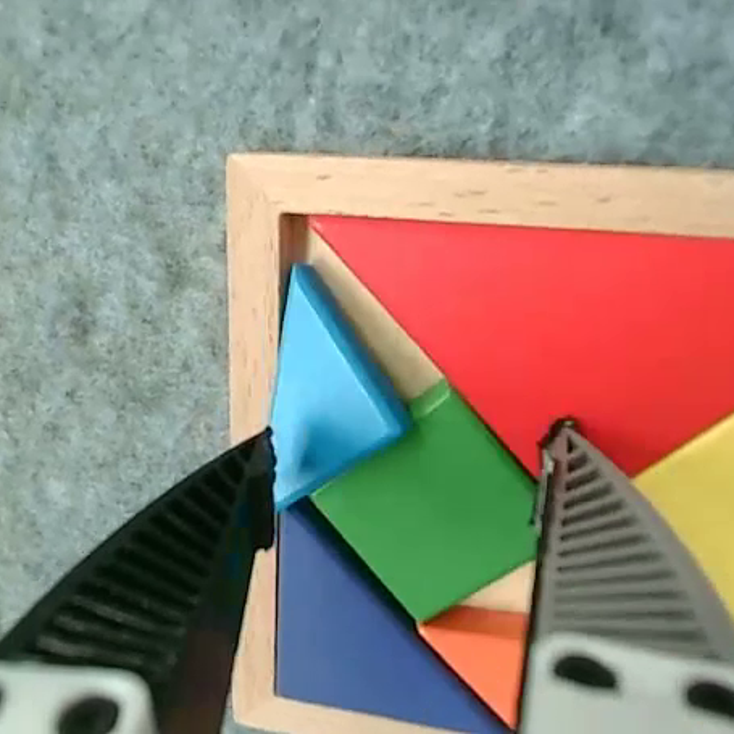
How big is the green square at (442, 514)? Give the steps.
Actual size ≈ 3.2 cm
Endpoints: (385, 448), (497, 577)
Size in the image = √((497 - 385)² + (577 - 448)²) = 171 px
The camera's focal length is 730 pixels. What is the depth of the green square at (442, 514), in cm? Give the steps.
Depth = focal length · actual size / size in the image = 730 · 3.2 / 171 = 13.7 cm
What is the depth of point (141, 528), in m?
0.100
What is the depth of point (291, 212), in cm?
12.2
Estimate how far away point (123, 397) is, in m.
0.152
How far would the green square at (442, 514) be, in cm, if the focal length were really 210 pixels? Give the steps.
Depth = focal length · actual size / size in the image = 210 · 3.2 / 171 = 3.9 cm
